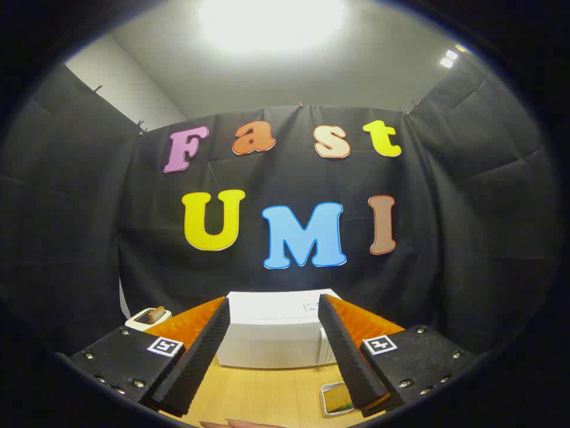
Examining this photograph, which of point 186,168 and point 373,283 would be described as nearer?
point 373,283

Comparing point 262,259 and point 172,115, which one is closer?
point 262,259

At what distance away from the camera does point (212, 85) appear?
1.628 m

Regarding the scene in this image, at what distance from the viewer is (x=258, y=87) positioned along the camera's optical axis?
170.3 cm

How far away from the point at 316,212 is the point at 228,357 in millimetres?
686

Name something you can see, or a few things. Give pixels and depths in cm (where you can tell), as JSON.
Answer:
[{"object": "white microwave", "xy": [272, 333], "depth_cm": 39.4}, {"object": "wooden table", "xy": [263, 392]}, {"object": "white toaster", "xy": [148, 317], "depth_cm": 46.7}]

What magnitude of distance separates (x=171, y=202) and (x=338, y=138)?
0.916 metres

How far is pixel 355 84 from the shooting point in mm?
1543

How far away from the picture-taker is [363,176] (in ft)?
2.799

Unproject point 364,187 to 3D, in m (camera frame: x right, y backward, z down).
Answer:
(0.368, -0.837, -0.141)

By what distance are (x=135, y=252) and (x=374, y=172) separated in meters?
1.283

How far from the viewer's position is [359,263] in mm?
762

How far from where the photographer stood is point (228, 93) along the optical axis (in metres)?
1.775

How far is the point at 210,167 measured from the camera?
88.2cm

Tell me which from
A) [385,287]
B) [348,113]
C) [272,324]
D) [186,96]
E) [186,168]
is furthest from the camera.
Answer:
[186,96]

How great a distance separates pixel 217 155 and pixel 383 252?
0.950 metres

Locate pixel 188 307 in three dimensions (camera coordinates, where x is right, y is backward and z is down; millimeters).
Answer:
(-447, -728, 499)

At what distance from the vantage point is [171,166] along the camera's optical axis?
2.907 feet
